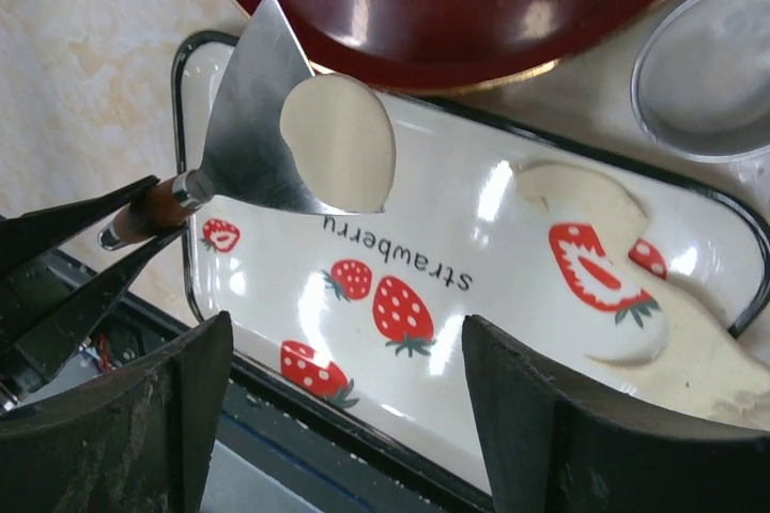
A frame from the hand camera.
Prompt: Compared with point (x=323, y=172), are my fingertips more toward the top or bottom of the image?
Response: Bottom.

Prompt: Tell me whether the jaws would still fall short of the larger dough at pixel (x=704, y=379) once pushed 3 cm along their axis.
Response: No.

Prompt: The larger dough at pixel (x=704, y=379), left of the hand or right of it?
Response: Right.

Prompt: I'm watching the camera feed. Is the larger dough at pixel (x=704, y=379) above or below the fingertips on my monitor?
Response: Below.

